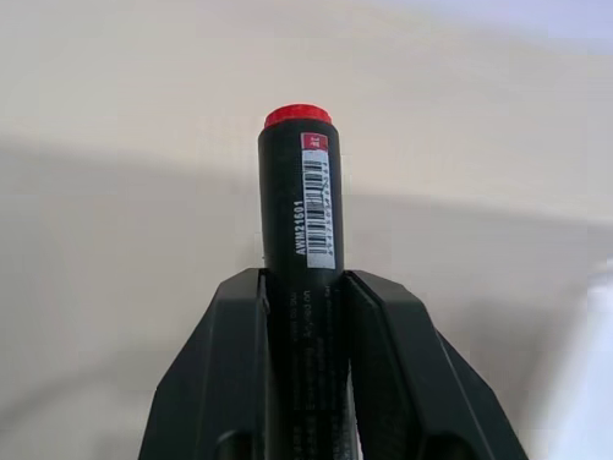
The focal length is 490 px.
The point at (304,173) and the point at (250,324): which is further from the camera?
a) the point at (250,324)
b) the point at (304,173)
b
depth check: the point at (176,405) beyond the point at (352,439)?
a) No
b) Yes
a
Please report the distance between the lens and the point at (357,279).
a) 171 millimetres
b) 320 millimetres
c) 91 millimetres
c
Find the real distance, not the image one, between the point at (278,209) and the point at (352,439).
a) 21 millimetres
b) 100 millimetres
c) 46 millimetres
c
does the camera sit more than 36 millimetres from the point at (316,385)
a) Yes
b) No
a
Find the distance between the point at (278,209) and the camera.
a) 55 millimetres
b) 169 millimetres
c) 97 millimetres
c
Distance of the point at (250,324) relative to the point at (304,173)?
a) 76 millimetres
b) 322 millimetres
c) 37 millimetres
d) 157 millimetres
c
